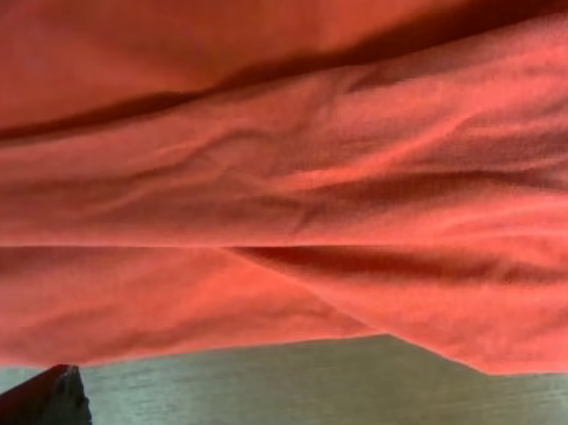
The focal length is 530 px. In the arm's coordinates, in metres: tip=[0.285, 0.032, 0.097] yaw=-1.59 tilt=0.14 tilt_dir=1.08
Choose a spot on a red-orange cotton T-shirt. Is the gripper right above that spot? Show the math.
Red-orange cotton T-shirt: pixel (203, 129)
Where the gripper would land: (370, 192)
Offset right in the image ≈ -0.062 m
Offset up in the image ≈ 0.021 m
Image right, in the arm's axes = (cos(yaw), sin(yaw)) = (cos(-1.59), sin(-1.59)) = (-0.019, -1.000)
Image up, in the arm's axes = (-sin(yaw), cos(yaw)) = (1.000, -0.019)
Move = offset right × image right + offset up × image up = -0.062 × (-0.019, -1.000) + 0.021 × (1.000, -0.019) = (0.022, 0.062) m
Target = tip + move = (0.285, 0.032) + (0.022, 0.062) = (0.307, 0.094) m
Distance to move = √(0.022² + 0.062²) = 0.066 m
Lined up (within 0.02 m)? 0.066 ≥ 0.02, so no
